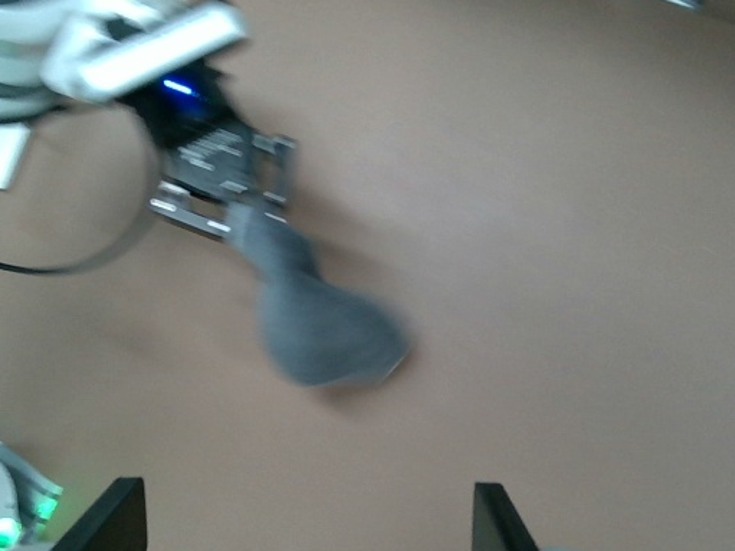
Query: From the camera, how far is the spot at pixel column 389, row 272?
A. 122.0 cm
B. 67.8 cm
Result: B.
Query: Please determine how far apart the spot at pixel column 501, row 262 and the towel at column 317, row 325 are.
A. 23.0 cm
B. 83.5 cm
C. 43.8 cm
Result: A.
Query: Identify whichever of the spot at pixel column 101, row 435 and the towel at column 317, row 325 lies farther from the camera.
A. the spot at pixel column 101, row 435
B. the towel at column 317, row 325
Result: A.
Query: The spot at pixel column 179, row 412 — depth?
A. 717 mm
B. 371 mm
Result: A.
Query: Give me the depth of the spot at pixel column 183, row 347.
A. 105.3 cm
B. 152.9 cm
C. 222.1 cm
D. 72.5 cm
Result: D.
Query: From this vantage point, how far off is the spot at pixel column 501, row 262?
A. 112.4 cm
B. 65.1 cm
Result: B.
